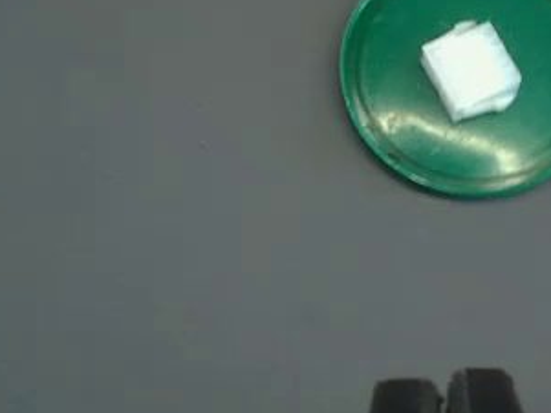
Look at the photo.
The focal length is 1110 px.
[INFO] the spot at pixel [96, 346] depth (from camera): 13.7 in
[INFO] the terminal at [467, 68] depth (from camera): 14.1 in
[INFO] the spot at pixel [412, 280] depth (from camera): 13.6 in
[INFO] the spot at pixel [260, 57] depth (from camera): 14.6 in
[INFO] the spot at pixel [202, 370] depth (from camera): 13.5 in
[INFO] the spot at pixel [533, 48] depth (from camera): 14.3 in
